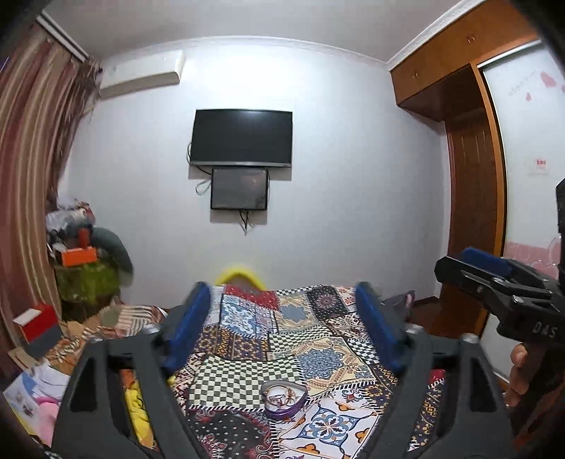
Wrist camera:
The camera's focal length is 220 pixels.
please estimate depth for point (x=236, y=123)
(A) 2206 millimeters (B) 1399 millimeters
B
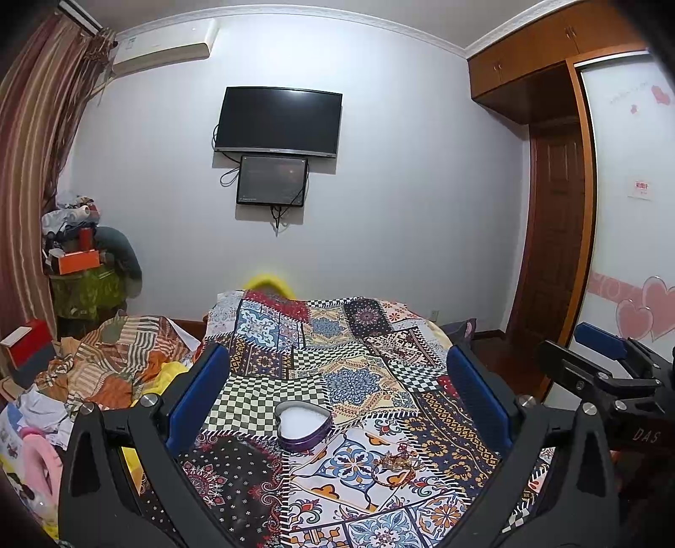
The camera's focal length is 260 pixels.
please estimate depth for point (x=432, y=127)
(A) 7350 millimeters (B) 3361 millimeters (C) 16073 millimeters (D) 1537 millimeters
D
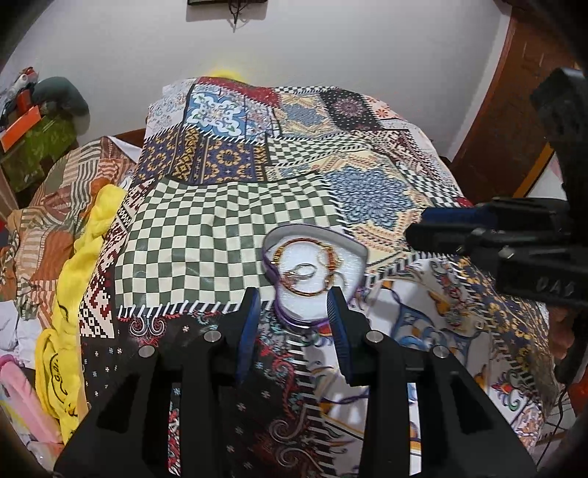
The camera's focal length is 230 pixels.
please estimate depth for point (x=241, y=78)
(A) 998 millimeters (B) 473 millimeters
A
